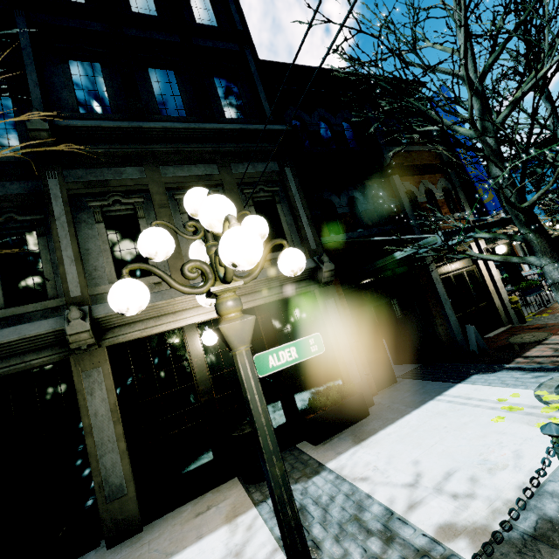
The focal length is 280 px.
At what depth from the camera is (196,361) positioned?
5465 millimetres

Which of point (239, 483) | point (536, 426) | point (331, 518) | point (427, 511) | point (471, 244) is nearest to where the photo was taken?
point (427, 511)

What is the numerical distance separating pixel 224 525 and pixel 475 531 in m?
3.16

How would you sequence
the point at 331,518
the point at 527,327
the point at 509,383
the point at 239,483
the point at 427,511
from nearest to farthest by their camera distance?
the point at 427,511
the point at 331,518
the point at 239,483
the point at 509,383
the point at 527,327

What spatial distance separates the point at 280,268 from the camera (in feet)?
7.70

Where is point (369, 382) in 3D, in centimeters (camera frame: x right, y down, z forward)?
(232, 263, 718)

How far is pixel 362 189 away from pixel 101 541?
9911 millimetres

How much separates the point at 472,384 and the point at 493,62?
6.15m

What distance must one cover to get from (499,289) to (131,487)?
11.9 metres

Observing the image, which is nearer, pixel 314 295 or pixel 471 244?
pixel 314 295

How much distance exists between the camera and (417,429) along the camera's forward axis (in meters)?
4.93

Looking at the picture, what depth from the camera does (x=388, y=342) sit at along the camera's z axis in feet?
30.6

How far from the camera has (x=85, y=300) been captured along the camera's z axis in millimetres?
4938

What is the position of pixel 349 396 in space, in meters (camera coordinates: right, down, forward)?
(1.54, 2.56, 6.14)

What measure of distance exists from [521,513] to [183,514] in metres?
4.61

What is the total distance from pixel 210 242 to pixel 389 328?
8.48 m

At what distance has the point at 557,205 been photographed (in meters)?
9.02

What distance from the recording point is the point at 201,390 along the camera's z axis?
5.37 meters

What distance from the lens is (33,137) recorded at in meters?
5.03

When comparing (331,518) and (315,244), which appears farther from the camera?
(315,244)

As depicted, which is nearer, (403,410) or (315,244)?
(403,410)

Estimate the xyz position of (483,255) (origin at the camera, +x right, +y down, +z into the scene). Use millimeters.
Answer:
(3637, -428, 4984)

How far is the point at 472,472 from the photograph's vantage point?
351 centimetres
